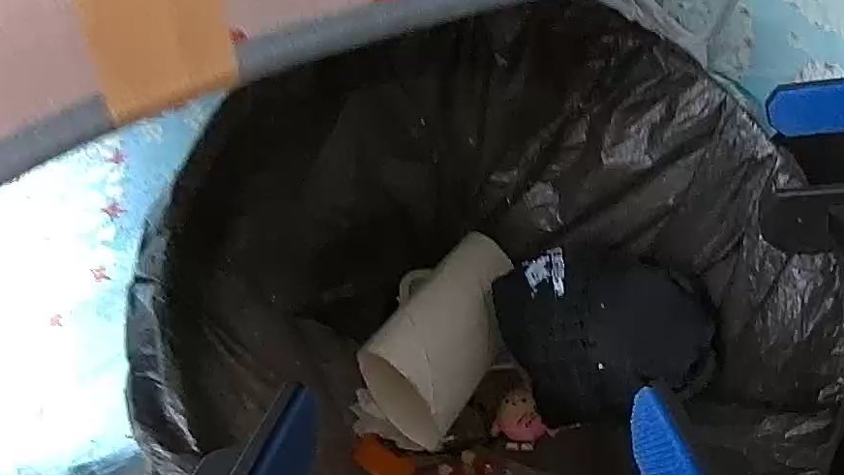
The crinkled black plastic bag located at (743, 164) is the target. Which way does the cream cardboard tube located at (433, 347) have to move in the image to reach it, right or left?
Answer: right
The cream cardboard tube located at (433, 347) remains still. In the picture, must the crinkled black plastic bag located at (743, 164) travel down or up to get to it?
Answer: down
